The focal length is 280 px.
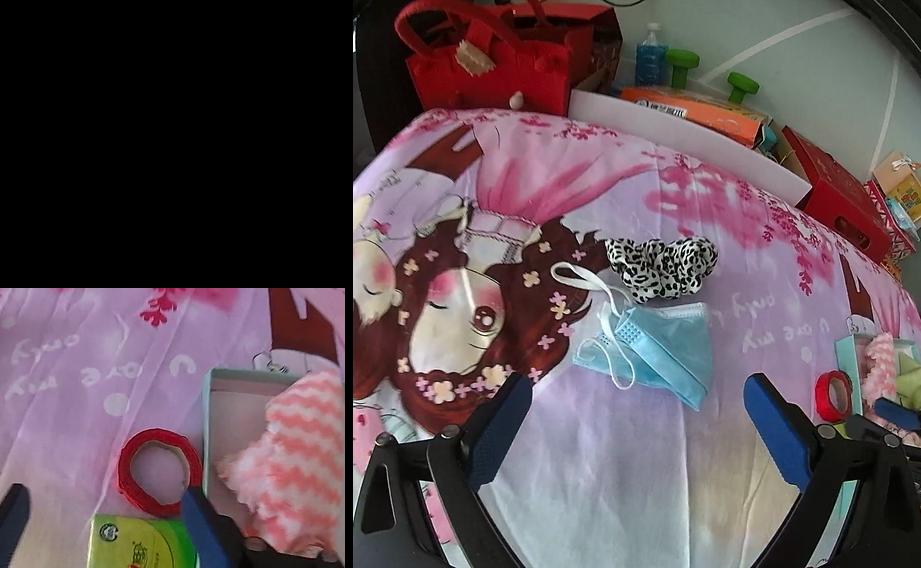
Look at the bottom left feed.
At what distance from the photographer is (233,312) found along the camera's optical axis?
241 millimetres

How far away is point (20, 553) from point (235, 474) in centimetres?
14.9

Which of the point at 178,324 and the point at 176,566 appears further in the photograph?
the point at 178,324

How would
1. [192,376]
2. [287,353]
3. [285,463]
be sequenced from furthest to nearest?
[287,353], [192,376], [285,463]

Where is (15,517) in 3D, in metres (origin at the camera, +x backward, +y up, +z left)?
(-0.084, -0.033, 0.054)

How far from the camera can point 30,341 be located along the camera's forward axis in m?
0.20

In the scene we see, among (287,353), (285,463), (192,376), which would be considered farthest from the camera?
(287,353)

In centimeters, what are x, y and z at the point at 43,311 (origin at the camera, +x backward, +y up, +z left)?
(-21.6, 10.8, 11.4)

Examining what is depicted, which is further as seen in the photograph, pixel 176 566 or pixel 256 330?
pixel 256 330

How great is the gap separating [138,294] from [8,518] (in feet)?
0.73

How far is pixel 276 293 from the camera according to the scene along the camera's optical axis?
25.8cm

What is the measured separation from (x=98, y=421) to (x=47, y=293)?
0.15m

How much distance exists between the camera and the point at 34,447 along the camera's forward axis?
0.18 meters

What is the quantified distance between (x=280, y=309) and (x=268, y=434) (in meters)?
0.16

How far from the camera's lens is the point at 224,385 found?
0.20 metres

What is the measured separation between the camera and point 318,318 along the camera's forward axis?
0.834ft

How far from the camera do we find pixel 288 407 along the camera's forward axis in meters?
0.16

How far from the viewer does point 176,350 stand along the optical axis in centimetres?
21.9

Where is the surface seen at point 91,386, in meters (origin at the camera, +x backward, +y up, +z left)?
(-0.199, 0.032, 0.060)

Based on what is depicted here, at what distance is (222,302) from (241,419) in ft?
0.39

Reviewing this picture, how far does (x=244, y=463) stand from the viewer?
0.16m

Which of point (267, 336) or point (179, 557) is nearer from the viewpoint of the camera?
point (179, 557)
